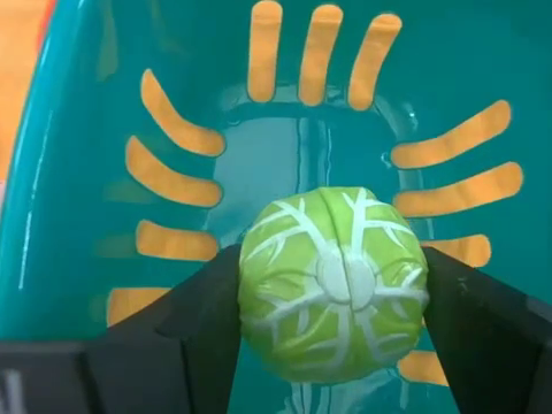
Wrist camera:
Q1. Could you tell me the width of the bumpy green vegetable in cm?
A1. Roughly 4.4 cm.

